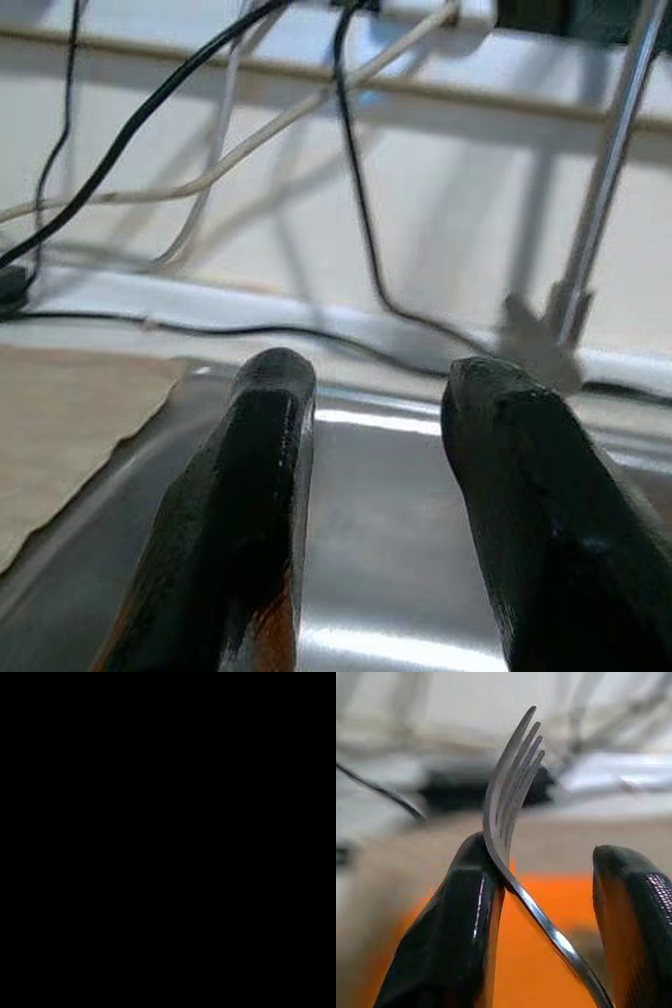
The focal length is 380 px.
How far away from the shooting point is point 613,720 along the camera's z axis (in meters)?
0.418

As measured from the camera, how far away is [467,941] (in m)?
0.061

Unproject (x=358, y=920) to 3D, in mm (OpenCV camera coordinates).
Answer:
(-86, 48, 227)

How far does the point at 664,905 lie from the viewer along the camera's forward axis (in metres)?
0.065

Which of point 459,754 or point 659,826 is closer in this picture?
point 659,826

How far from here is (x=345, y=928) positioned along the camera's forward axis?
0.730ft

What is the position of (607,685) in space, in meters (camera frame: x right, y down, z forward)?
(0.113, -0.168, 0.397)

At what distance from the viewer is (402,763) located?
1.384 feet

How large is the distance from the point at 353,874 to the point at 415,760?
193 mm

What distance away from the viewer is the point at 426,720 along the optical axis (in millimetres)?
415

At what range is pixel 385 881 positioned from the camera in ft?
0.834

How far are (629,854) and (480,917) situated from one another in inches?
1.58

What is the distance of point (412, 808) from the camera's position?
361 mm

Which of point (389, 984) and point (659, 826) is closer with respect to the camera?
point (389, 984)

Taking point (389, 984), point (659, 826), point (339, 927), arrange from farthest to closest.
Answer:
1. point (659, 826)
2. point (339, 927)
3. point (389, 984)

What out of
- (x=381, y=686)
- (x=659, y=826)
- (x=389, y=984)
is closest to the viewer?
(x=389, y=984)

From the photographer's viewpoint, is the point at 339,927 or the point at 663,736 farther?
the point at 663,736

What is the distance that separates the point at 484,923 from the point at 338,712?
418 millimetres

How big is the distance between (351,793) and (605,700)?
0.961 feet

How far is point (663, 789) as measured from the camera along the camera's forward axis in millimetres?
430

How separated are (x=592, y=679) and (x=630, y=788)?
13.0cm

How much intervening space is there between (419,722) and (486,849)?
36.9 cm

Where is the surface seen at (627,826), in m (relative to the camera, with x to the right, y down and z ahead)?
(0.116, -0.012, 0.343)
